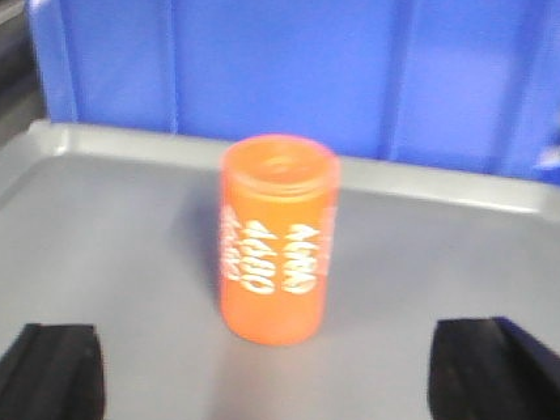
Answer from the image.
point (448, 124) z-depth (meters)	0.38
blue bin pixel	(338, 24)
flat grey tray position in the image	(77, 220)
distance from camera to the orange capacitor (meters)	0.25
